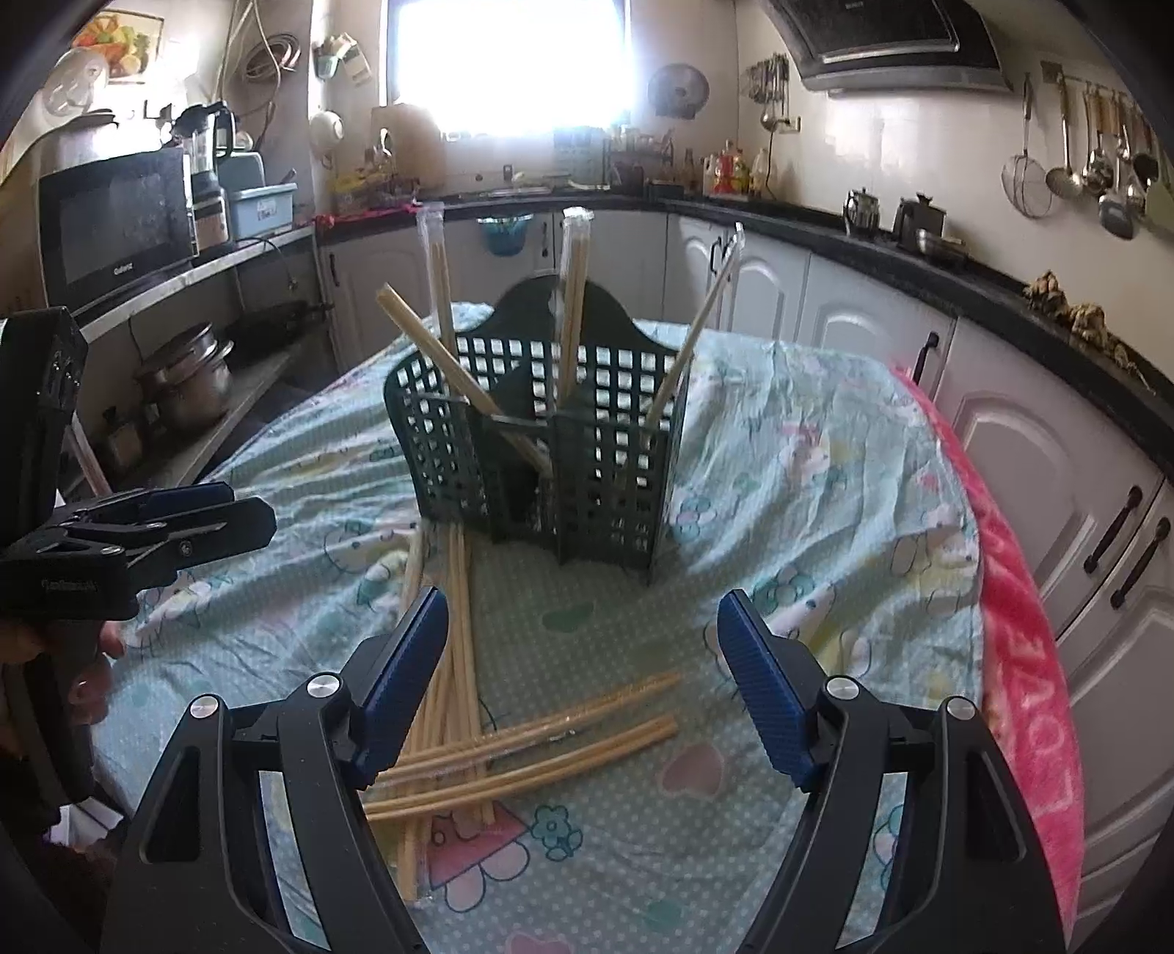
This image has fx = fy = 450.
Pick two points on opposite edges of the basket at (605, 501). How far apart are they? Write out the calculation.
Actual size ≈ 14.8 cm
Edge pixels: (506, 539), (554, 320)
Size in the image = √((554 − 506)² + (539 − 320)²) = 224 px
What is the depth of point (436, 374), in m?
0.300
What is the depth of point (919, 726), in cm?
6.3
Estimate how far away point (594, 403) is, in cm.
29.0
